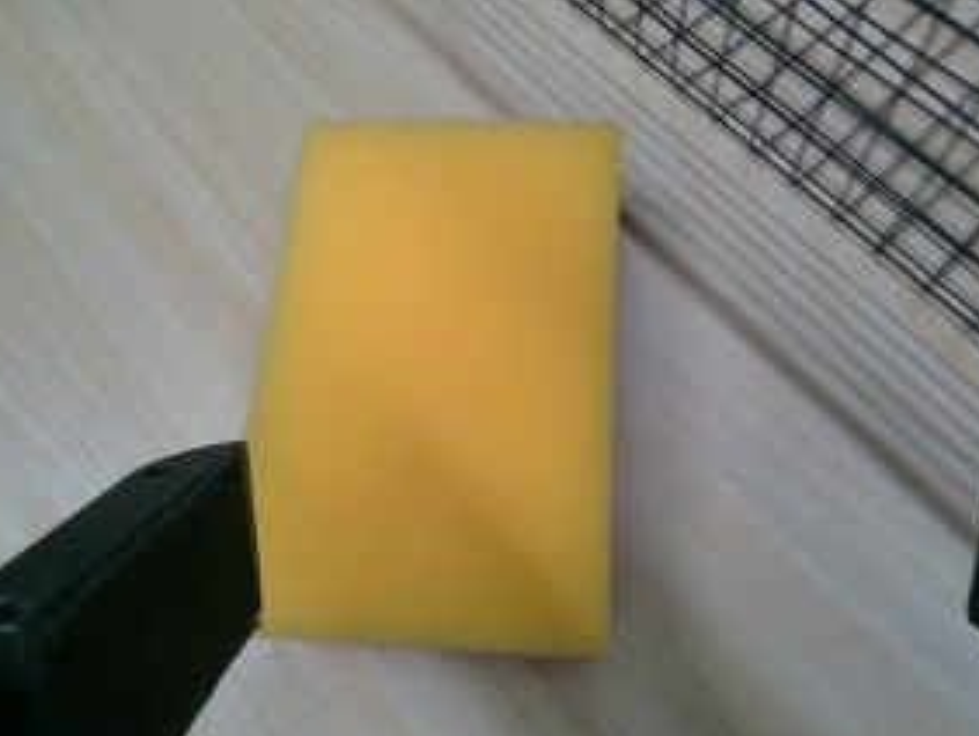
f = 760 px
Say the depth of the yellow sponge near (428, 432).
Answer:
Roughly 14.1 centimeters.
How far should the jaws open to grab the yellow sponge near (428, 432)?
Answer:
Around 6.9 centimeters across.
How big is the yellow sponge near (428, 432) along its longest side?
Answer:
10.7 centimeters, roughly.
